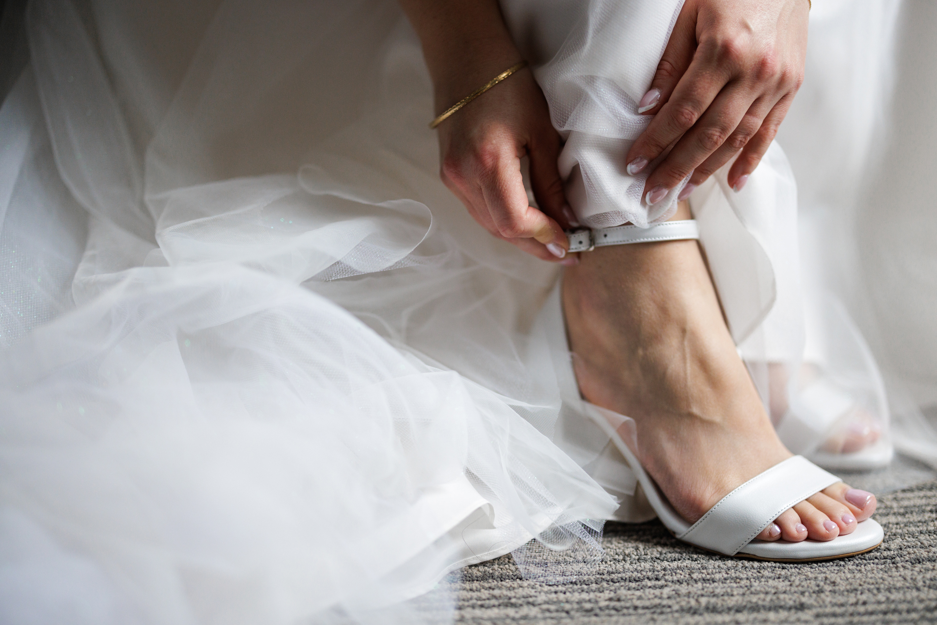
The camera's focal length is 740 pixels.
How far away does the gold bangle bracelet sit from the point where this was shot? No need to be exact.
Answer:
around 0.39m
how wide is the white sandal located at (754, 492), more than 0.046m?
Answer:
yes
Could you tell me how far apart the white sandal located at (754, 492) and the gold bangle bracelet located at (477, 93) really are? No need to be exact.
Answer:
around 0.25m
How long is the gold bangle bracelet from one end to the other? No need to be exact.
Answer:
around 0.06m
